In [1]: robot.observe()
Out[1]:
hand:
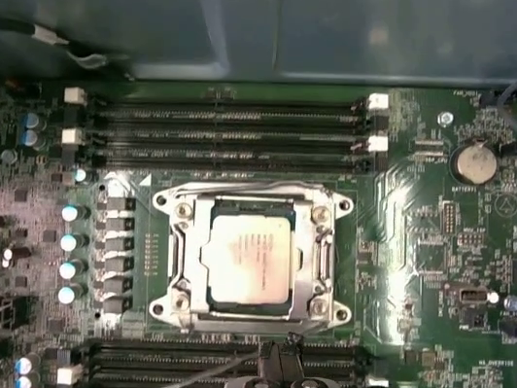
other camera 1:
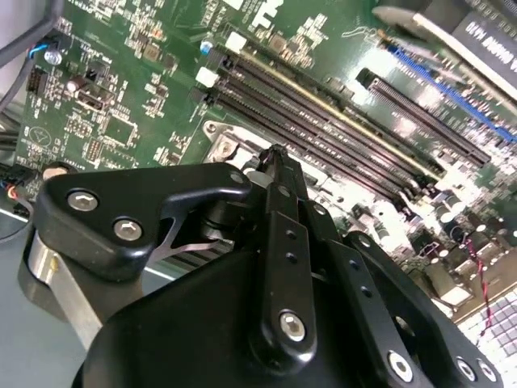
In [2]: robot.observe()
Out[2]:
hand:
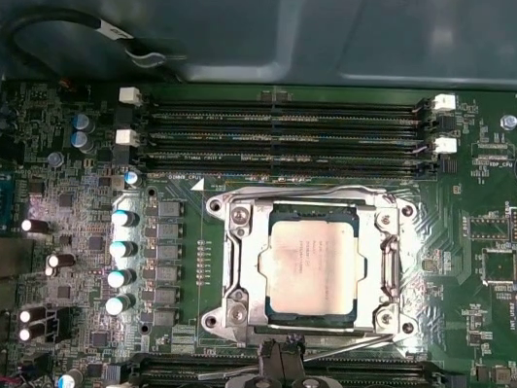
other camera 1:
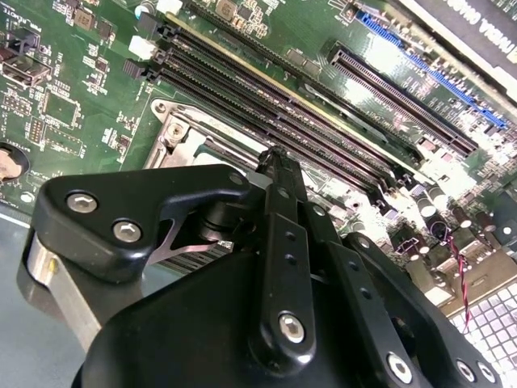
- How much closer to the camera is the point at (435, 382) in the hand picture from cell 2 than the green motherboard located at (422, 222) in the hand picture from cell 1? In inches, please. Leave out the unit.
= 1.3
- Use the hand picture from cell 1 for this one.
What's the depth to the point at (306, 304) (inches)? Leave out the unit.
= 7.5
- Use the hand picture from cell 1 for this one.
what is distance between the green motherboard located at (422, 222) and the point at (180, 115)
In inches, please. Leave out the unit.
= 5.5
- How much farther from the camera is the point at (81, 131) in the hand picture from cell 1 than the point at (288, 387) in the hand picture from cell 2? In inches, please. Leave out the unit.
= 3.0
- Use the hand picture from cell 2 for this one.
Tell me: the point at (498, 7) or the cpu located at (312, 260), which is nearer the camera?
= point at (498, 7)
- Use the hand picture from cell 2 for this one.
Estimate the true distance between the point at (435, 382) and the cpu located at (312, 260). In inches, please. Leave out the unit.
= 3.0
